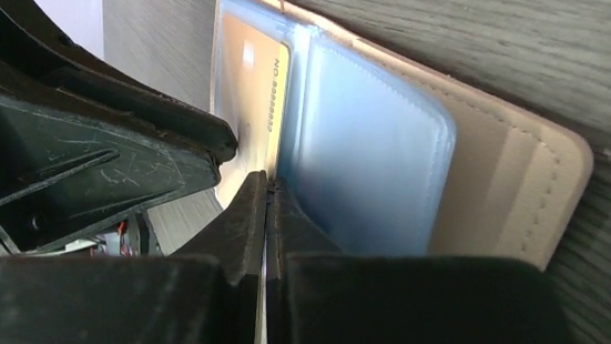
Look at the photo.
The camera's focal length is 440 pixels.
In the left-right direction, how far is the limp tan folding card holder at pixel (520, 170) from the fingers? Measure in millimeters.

45 mm to the right, more or less.

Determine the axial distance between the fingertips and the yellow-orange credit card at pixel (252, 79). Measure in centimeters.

3.4 cm in the pointing direction.

